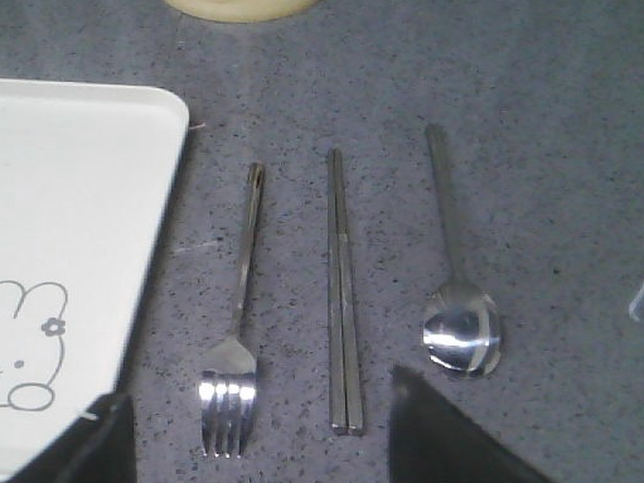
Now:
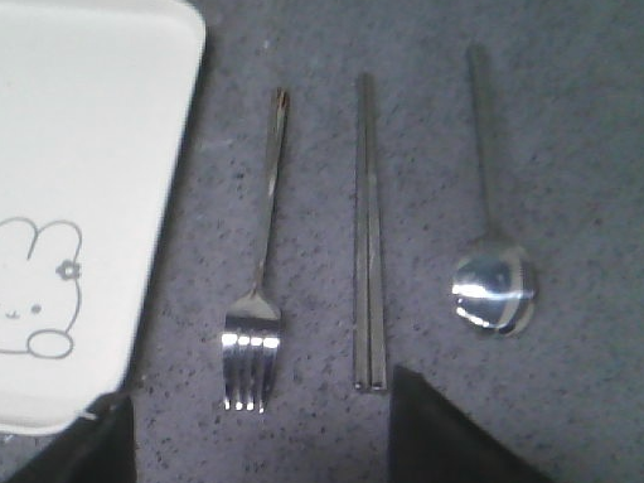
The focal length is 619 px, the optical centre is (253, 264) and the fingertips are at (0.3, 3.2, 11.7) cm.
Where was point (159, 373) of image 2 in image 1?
[137, 423]
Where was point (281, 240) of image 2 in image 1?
[258, 295]
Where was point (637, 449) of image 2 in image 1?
[614, 481]
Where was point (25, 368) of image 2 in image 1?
[5, 421]
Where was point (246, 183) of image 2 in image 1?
[225, 245]
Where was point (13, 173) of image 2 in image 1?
[4, 241]
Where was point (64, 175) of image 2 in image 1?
[53, 242]
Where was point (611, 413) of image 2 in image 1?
[586, 446]
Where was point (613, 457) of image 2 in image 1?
out of view
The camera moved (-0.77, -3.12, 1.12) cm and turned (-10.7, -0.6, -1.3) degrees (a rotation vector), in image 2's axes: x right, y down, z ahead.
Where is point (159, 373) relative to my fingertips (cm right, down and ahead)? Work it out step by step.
In image 1: (137, 423)
Lens distortion: small
With the camera's turn undone = (137, 423) rotated by (10.7, 0.6, 1.3) degrees = (145, 301)
Shift in y = 301 - 373 = -72 px
Pixels from centre = 301 - 264 = 37 px
Depth = (focal length * move down - pixels from centre * move ahead) / shift = (619 * (-3.12) - 37 * 1.12) / (-72) = (-1931.28 - 41.44) / (-72) = -1972.72 / (-72) = 27.4 cm
Right of the camera = (x - centre x) * depth / focal length = (159 - 253) * 27.4 / 619 = -4.2 cm
Down from the camera = (y - centre y) * depth / focal length = (373 - 264) * 27.4 / 619 = 4.8 cm
Offset = (right, down, depth) - fingertips = (-4.2, 4.8, 27.4) - (0.3, 3.2, 11.7) = (-4.5, 1.6, 15.7) cm
Is that point where the fingertips would close? no
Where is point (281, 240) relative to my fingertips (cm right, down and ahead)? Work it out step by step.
In image 1: (258, 295)
Lens distortion: small
With the camera's turn undone = (258, 295) rotated by (10.7, 0.6, 1.3) degrees = (265, 179)
Shift in y = 179 - 240 = -61 px
Pixels from centre = 179 - 264 = -85 px
Depth = (focal length * move down - pixels from centre * move ahead) / shift = (619 * (-3.12) - (-85) * 1.12) / (-61) = (-1931.28 - (-95.2)) / (-61) = -1836.08 / (-61) = 30.1 cm
Right of the camera = (x - centre x) * depth / focal length = (281 - 253) * 30.1 / 619 = 1.4 cm
Down from the camera = (y - centre y) * depth / focal length = (240 - 264) * 30.1 / 619 = -1.2 cm
Offset = (right, down, depth) - fingertips = (1.4, -1.2, 30.1) - (0.3, 3.2, 11.7) = (1.1, -4.4, 18.4) cm
Is that point where the fingertips would close? no
